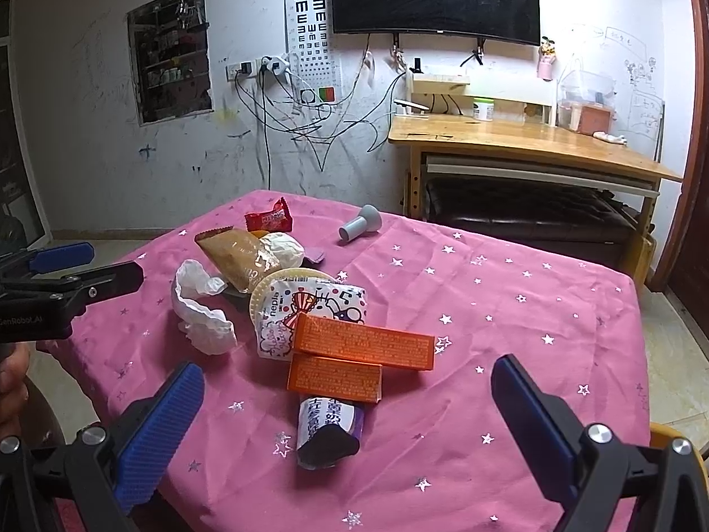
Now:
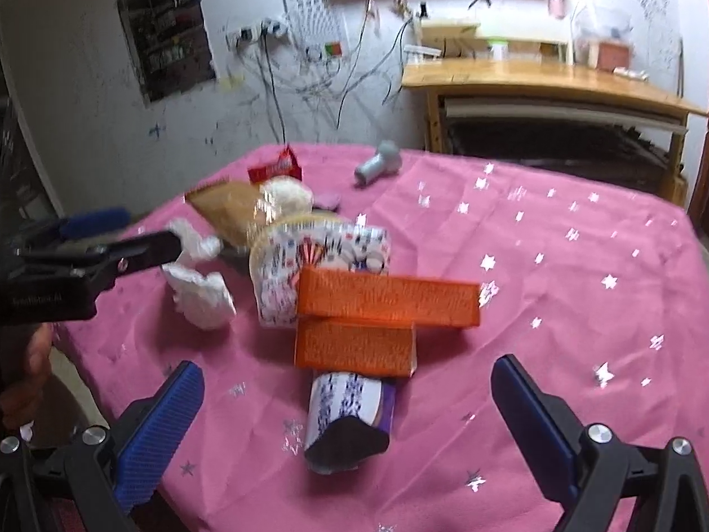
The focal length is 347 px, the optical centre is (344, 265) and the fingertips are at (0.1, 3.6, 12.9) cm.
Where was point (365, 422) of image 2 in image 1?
[344, 430]
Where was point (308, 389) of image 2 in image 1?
[297, 408]
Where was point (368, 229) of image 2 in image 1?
[351, 287]
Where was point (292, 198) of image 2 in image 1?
[286, 251]
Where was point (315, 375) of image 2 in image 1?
[302, 398]
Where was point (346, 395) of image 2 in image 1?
[329, 411]
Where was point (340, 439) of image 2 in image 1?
[321, 446]
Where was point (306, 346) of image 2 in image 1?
[297, 376]
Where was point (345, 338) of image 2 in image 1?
[328, 371]
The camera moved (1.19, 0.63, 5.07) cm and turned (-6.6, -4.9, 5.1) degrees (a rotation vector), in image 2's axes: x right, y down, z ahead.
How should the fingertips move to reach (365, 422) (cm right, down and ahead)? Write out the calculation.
Same point in image 1: (344, 430)
Lens distortion: too large to triangulate
Estimated depth ≈ 11.4 cm
Right of the camera ≈ 0.8 cm
Down from the camera ≈ 5.6 cm
Offset = (right, down, depth) - fingertips = (0.8, 5.6, 11.4) - (0.1, 3.6, 12.9) = (0.7, 2.0, -1.5) cm
Between the fingers? maybe
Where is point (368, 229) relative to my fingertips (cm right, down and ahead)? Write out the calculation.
Same point in image 1: (351, 287)
Lens distortion: small
Corrected for the turn = (351, 287) rotated by (6.6, 4.9, -5.1) degrees = (381, 245)
Disparity in y = 245 - 229 = 16 px
Pixels from centre = 245 - 265 = -20 px
Depth = (focal length × move down - pixels from centre × move ahead) / disparity = (347 × 0.63 - (-20) × 5.07) / 16 = (218.61 - (-101.4)) / 16 = 320.01 / 16 = 20.0 cm
Right of the camera = (x - centre x) × depth / focal length = (368 - 344) × 20.0 / 347 = 1.4 cm
Down from the camera = (y - centre y) × depth / focal length = (229 - 265) × 20.0 / 347 = -2.1 cm
Offset = (right, down, depth) - fingertips = (1.4, -2.1, 20.0) - (0.1, 3.6, 12.9) = (1.3, -5.7, 7.1) cm
Between the fingers? no
